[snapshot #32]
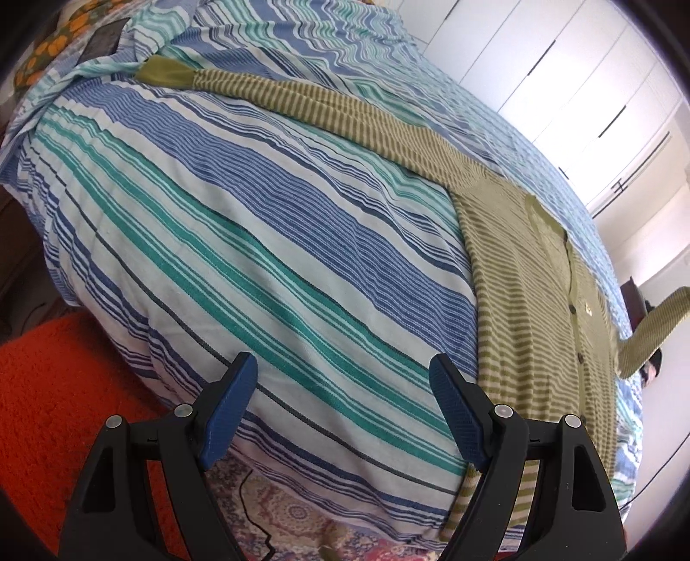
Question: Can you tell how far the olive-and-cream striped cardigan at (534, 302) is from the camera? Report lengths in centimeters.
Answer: The depth is 24.2 cm.

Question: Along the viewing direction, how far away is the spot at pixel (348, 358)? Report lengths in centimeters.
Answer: The camera is 13.4 cm from the spot at pixel (348, 358).

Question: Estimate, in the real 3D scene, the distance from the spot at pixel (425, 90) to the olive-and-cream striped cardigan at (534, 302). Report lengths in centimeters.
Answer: Around 64.3 cm.

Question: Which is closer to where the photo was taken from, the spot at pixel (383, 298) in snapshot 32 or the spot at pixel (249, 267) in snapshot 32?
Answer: Should be the spot at pixel (249, 267) in snapshot 32.

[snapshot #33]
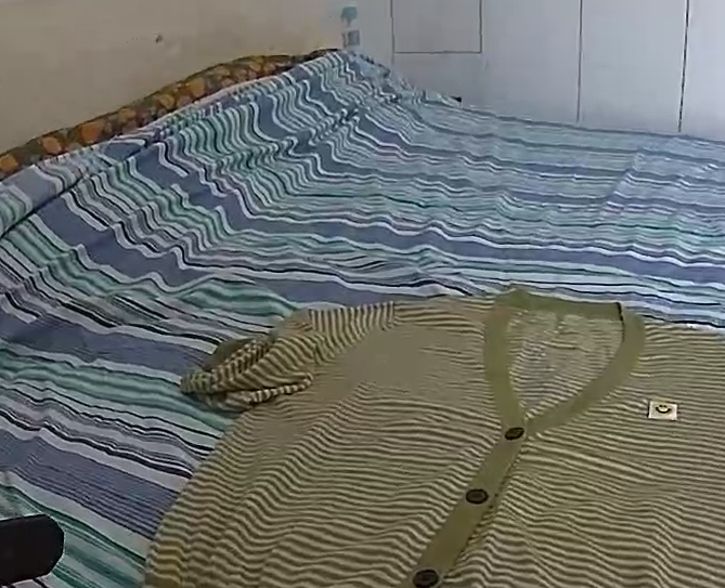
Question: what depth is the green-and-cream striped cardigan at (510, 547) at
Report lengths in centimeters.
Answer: 39.0 cm or so.

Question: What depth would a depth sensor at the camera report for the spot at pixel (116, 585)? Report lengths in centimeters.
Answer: I'd say 41.6 cm.

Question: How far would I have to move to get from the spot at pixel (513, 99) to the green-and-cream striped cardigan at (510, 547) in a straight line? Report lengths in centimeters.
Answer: Best guess: 242.9 cm.

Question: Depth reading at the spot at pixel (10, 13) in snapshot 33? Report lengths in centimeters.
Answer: Somewhere near 113.6 cm.

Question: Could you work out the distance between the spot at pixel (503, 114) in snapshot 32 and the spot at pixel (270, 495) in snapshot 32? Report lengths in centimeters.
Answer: That's roughly 266.6 cm.

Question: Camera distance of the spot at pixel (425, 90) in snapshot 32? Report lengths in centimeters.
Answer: 56.4 cm from the camera.

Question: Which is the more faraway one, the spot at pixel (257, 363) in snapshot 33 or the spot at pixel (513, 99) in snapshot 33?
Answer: Farther: the spot at pixel (513, 99) in snapshot 33

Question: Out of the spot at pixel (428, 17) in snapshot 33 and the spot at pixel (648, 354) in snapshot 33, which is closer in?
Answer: The spot at pixel (648, 354) in snapshot 33 is the nearer one.

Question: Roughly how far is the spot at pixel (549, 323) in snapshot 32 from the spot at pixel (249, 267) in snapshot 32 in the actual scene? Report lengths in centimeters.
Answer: Straight line: 31.1 cm.

